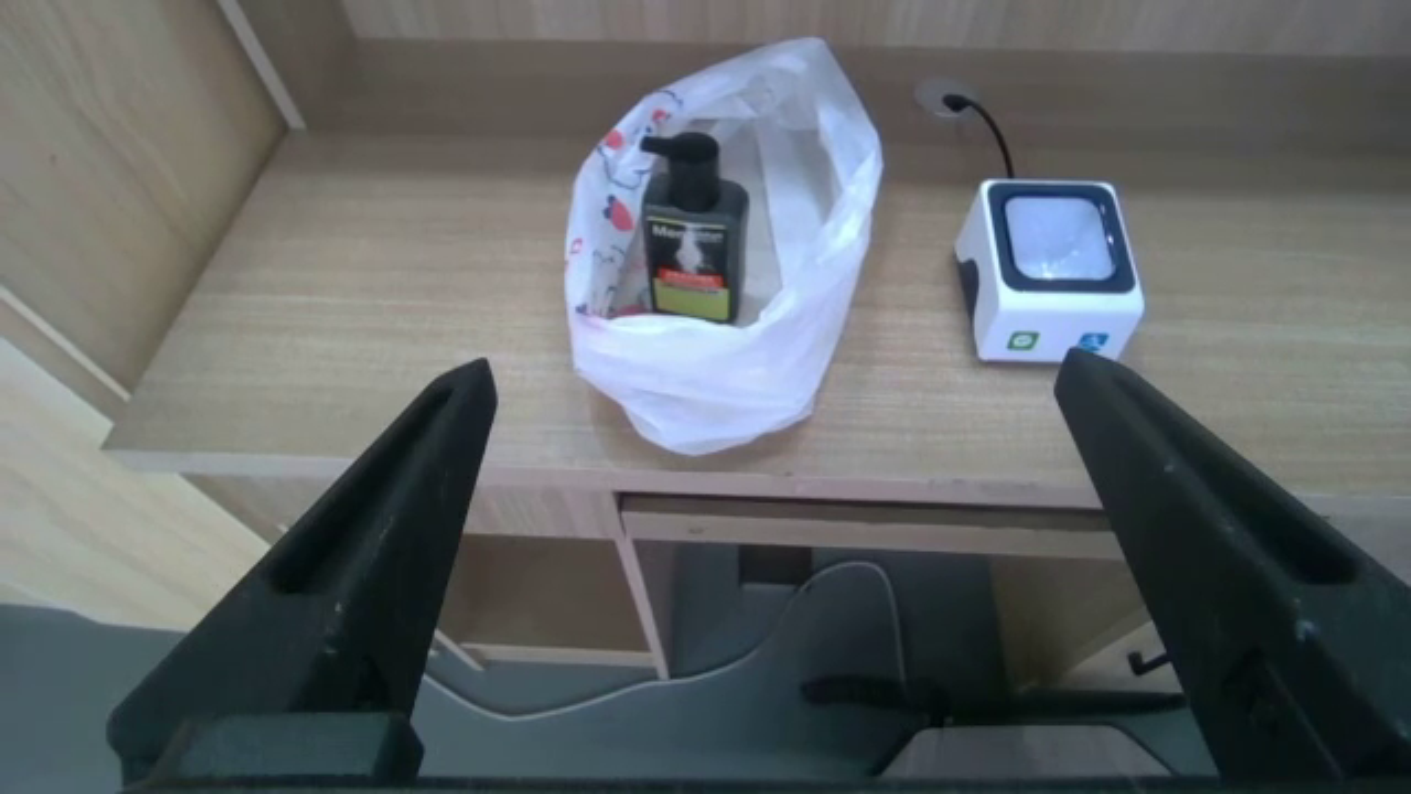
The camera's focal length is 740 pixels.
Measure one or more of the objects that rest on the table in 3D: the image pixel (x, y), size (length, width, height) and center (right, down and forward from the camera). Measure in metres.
white barcode scanner box: [1048, 267]; [0.104, 0.094, 0.067]; [0.219, -0.077, 0.490] m

